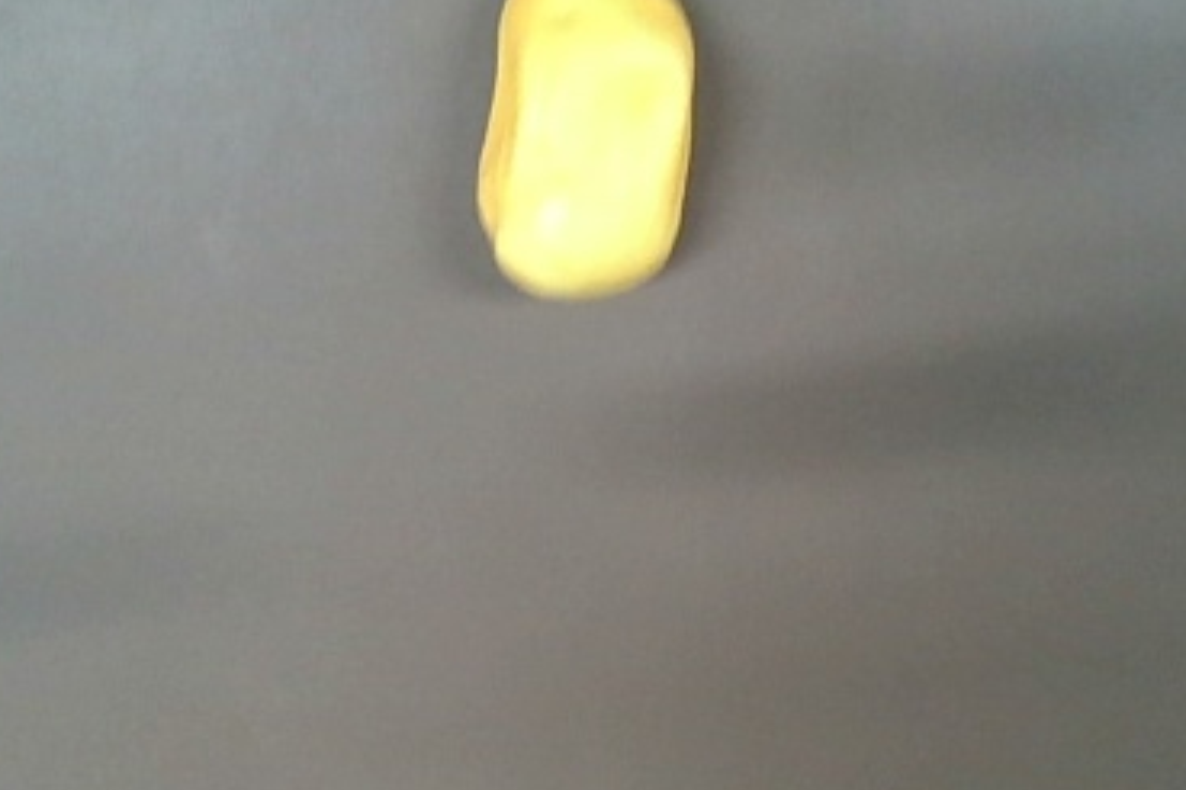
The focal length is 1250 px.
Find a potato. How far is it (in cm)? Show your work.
Position in the image: (589, 120)
Opposite edges: (488, 113), (692, 139)
Size in the image = √((692 - 488)² + (139 - 113)²) = 206 px
Real size ≈ 5.5 cm
Distance from the camera = focal length × real size / size in the image = 1250 × 5.5 / 206 = 33.4 cm
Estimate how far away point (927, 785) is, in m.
0.416
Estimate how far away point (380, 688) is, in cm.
41.1
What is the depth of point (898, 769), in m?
0.415
